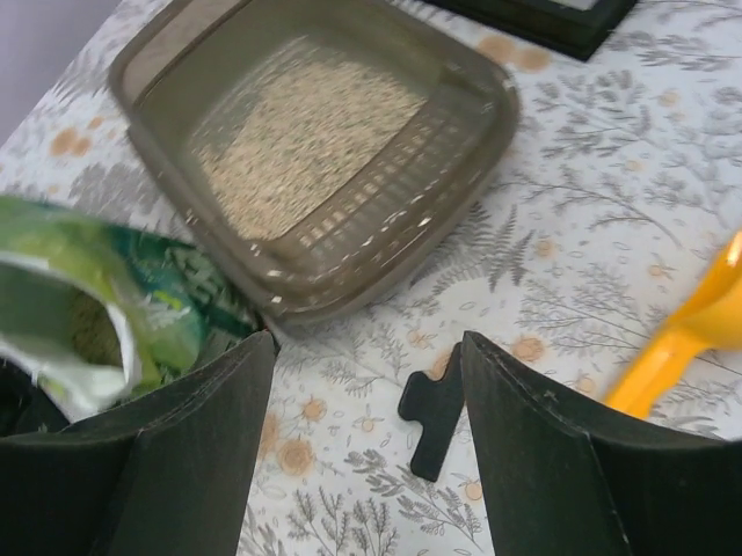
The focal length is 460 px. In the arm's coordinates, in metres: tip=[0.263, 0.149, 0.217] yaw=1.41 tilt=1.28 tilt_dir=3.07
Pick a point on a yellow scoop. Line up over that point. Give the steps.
Yellow scoop: at (707, 323)
Where the gripper would land: (457, 411)
Offset right in the picture ≈ 0.152 m
Offset up in the picture ≈ 0.038 m
Picture right, in the arm's axes = (cos(yaw), sin(yaw)) = (cos(1.41), sin(1.41)) = (0.160, 0.987)
Picture up, in the arm's axes = (-sin(yaw), cos(yaw)) = (-0.987, 0.160)
Move = offset right · picture right + offset up · picture up = 0.152 · (0.160, 0.987) + 0.038 · (-0.987, 0.160) = (-0.013, 0.156) m
New position = tip + move = (0.263, 0.149) + (-0.013, 0.156) = (0.250, 0.305) m
Length of the move = √((-0.013)² + 0.156²) = 0.157 m
Lined up before moving (within 0.02 m)? 0.157 ≥ 0.02, so no
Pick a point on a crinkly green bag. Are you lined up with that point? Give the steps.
Crinkly green bag: at (145, 327)
Where the gripper would land: (457, 411)
Offset right in the picture ≈ -0.183 m
Offset up in the picture ≈ 0.047 m
Picture right, in the arm's axes = (cos(yaw), sin(yaw)) = (cos(1.41), sin(1.41)) = (0.160, 0.987)
Picture up, in the arm's axes = (-sin(yaw), cos(yaw)) = (-0.987, 0.160)
Move = offset right · picture right + offset up · picture up = -0.183 · (0.160, 0.987) + 0.047 · (-0.987, 0.160) = (-0.076, -0.173) m
New position = tip + move = (0.263, 0.149) + (-0.076, -0.173) = (0.187, -0.024) m
Length of the move = √((-0.076)² + (-0.173)²) = 0.189 m
Lined up (within 0.02 m)? 0.189 ≥ 0.02, so no
